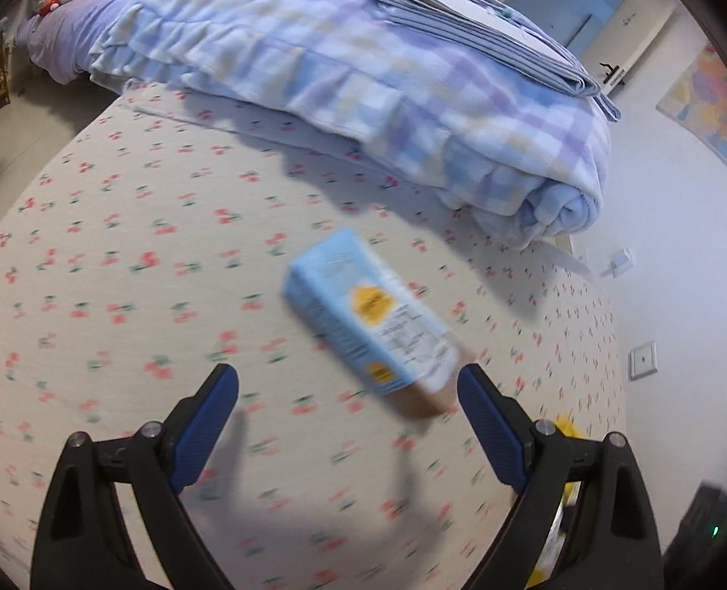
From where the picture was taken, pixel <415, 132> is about 20.1 centimeters away.
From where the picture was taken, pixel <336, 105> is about 18.6 centimeters away.
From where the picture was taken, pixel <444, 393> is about 15.5 centimeters away.
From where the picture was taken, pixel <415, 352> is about 15.5 centimeters away.
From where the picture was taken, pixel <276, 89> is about 19.0 centimeters away.
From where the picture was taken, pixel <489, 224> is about 26.4 centimeters away.
